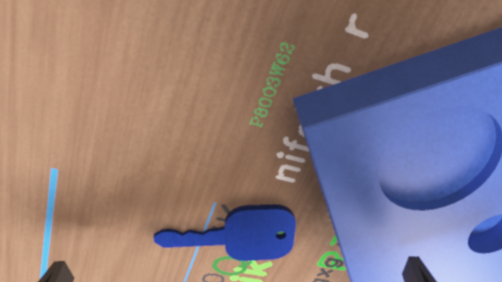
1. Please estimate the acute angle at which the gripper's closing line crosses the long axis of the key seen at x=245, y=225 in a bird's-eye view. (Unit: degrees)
About 3 degrees.
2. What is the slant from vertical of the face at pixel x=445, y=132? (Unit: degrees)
About 90 degrees.
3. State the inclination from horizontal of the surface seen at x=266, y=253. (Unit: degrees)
About 0 degrees.
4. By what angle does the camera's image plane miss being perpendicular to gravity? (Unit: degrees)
About 32 degrees.
